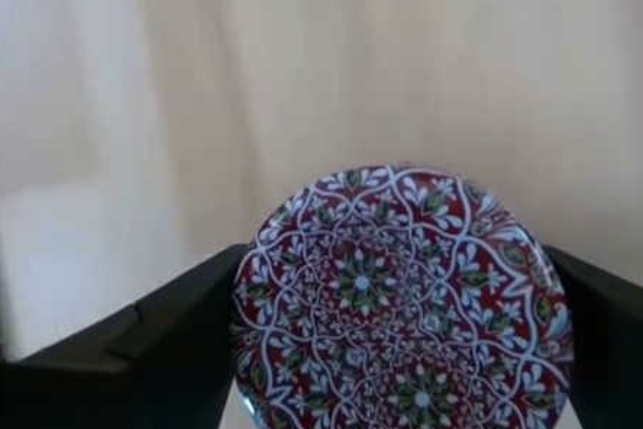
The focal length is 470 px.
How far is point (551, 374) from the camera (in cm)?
7.5
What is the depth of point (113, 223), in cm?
13.2
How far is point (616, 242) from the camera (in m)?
0.11
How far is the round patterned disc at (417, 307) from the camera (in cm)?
7.8
